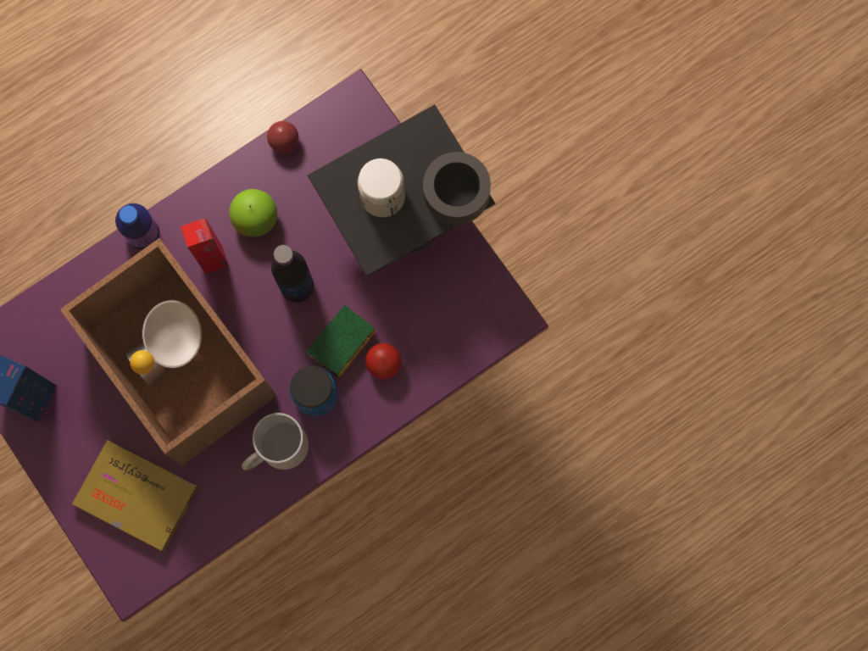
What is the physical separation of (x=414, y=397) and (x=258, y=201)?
0.435 metres

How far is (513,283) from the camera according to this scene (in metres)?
2.652

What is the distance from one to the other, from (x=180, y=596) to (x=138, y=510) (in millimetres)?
756

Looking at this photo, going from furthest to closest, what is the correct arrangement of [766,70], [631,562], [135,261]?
[766,70], [631,562], [135,261]

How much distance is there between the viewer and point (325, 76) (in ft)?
11.451

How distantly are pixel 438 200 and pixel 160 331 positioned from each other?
0.522 meters

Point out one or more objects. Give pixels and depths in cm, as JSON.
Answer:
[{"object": "box", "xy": [24, 389], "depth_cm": 246.7}, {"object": "bottle", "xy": [292, 275], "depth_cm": 249.0}]

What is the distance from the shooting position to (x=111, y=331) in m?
2.638

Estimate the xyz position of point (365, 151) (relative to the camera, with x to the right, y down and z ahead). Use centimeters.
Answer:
(-11.5, -29.4, 253.5)

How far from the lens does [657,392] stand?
3337mm

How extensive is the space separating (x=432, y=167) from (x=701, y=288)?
110.2 cm

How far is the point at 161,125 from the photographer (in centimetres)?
347.0

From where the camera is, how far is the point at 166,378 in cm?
262.1

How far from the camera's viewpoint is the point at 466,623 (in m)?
3.241

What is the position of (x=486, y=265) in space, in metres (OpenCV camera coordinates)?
(0.094, -0.106, 2.659)

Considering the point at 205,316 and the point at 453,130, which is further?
the point at 453,130

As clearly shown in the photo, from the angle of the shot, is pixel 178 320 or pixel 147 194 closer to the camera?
pixel 178 320

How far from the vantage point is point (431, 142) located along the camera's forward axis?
99.89 inches
